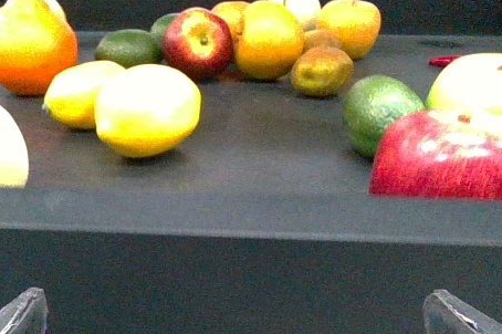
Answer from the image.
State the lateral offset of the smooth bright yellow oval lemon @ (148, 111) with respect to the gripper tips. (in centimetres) left: 4.2
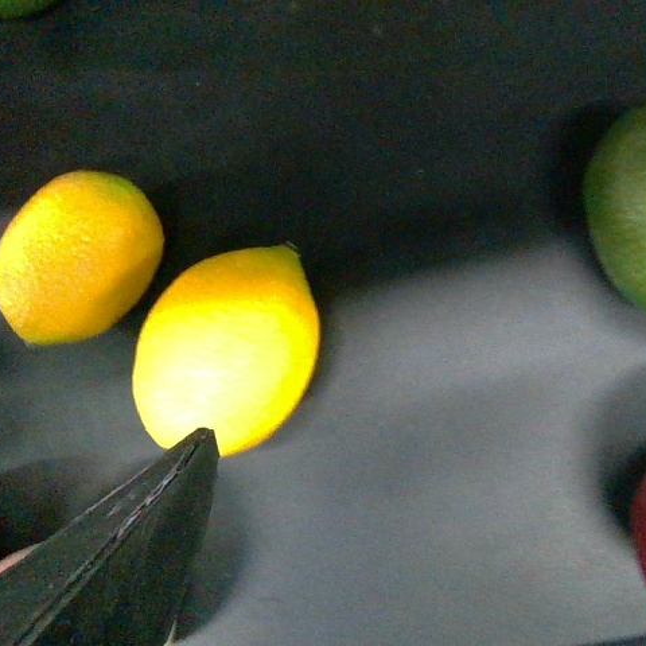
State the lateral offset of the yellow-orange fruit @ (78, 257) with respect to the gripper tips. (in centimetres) left: 13.1
